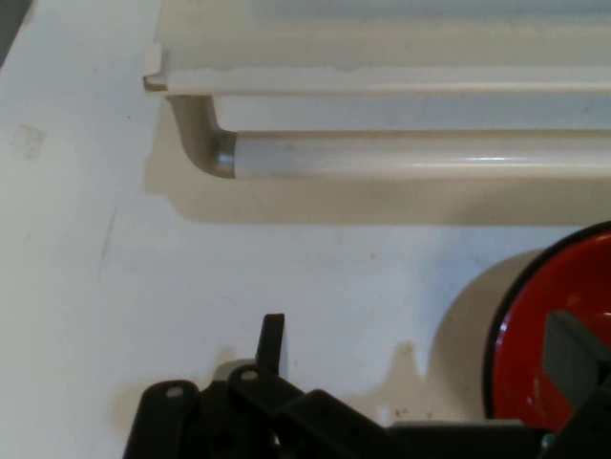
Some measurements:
Camera-to-pixel (x=35, y=136) range?
[A] 35.1 cm
[B] 24.3 cm
[C] 16.8 cm
[D] 11.6 cm
A
Which one is more distant from the lens: pixel (x=504, y=275) or pixel (x=588, y=76)?
[A] pixel (x=504, y=275)
[B] pixel (x=588, y=76)
A
If I'm looking through this camera, how far away is pixel (x=218, y=155)?
[A] 52.2 cm
[B] 25.5 cm
B
What's the camera's distance to pixel (x=521, y=408)?
[A] 27.0 cm
[B] 12.8 cm
A
Given 10 cm, is pixel (x=211, y=208) nearer the camera than that?
[A] No
[B] Yes
A
Depth of pixel (x=116, y=317) from the viewer?
[A] 62.2 cm
[B] 32.4 cm
[C] 8.8 cm
[D] 16.8 cm
B
Judging from the image, how far is pixel (x=521, y=408) from pixel (x=218, y=155)?
[A] 10.1 cm
[B] 18.2 cm
[C] 32.6 cm
B
distance pixel (x=35, y=136) and pixel (x=588, y=76)
[A] 14.6 cm
[B] 29.9 cm
B
